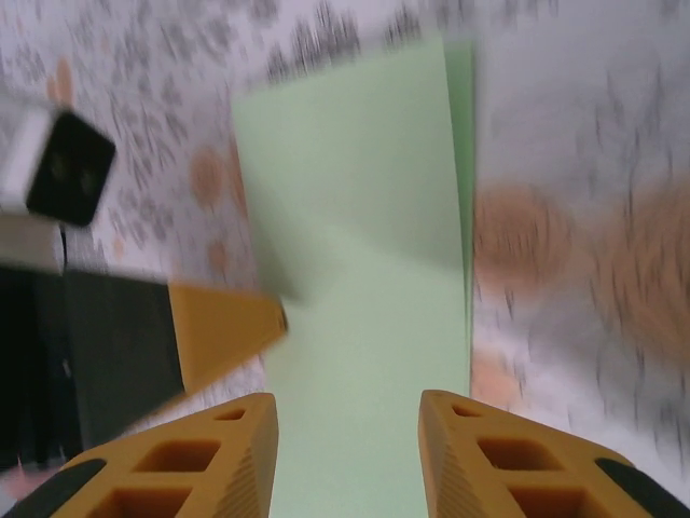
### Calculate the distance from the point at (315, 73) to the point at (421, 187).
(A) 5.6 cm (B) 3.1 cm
(A)

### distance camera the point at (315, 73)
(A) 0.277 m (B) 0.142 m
(B)

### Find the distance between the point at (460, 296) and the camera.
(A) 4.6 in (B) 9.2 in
(A)

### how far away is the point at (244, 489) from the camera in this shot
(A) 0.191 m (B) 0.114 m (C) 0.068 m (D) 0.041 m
(C)

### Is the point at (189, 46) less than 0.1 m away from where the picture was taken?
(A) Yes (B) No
(B)

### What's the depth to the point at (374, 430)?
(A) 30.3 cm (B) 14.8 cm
(B)

